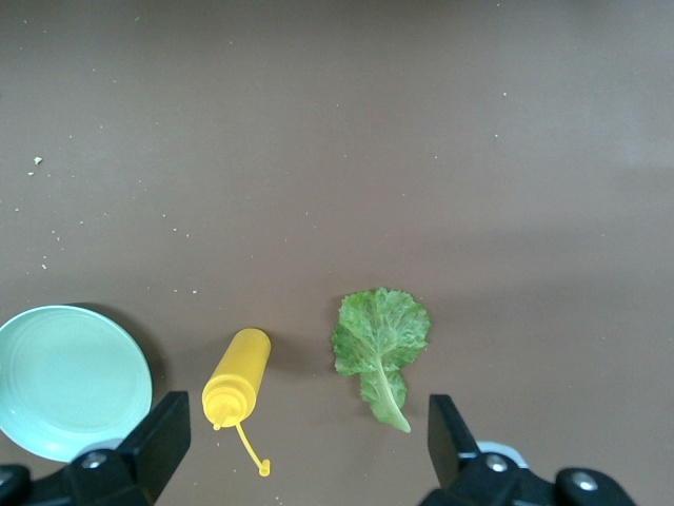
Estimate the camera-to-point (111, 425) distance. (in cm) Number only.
50.5
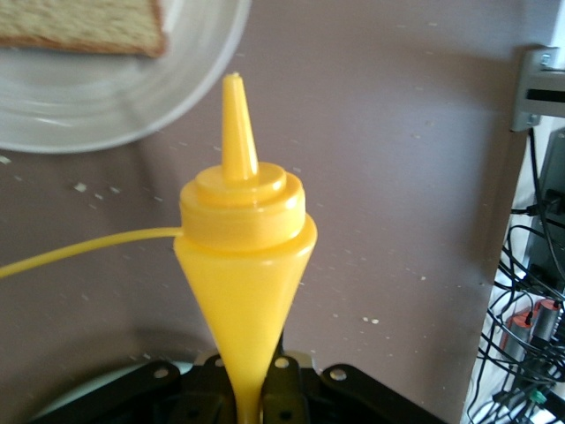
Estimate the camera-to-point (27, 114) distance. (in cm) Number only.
17.3
